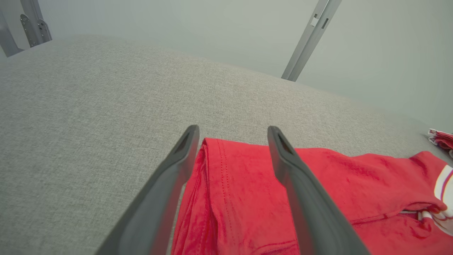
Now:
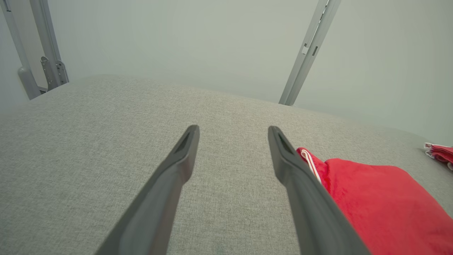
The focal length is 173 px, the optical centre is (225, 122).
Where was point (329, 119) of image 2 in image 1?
[335, 98]
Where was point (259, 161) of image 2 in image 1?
[263, 138]
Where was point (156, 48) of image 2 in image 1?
[149, 9]
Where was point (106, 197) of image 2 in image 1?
[87, 171]
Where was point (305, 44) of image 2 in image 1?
[315, 15]
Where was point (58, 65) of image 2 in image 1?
[41, 25]
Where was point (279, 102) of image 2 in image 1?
[281, 78]
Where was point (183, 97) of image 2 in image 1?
[179, 64]
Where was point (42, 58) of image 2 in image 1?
[22, 16]
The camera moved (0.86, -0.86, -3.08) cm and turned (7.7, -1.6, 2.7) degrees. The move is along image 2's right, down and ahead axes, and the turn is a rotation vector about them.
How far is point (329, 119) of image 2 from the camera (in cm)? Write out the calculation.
Match in image 1: (335, 98)
Lens distortion: small
Without the rotation = (335, 98) rotated by (-7.7, 1.6, -2.7) degrees = (340, 116)
Disparity in x = 340 - 329 = 11 px
Pixels from centre = 340 - 225 = 115 px
Depth = (focal length × move right - pixels from centre × move ahead) / disparity = (173 × 0.86 - 115 × (-3.08)) / 11 = (148.78 - (-354.2)) / 11 = 502.98 / 11 = 45.7 cm
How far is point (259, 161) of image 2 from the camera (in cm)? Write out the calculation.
Match in image 1: (263, 138)
Lens distortion: small
Without the rotation = (263, 138) rotated by (-7.7, 1.6, -2.7) degrees = (270, 160)
Disparity in x = 270 - 259 = 11 px
Pixels from centre = 270 - 225 = 45 px
Depth = (focal length × move right - pixels from centre × move ahead) / disparity = (173 × 0.86 - 45 × (-3.08)) / 11 = (148.78 - (-138.6)) / 11 = 287.38 / 11 = 26.1 cm
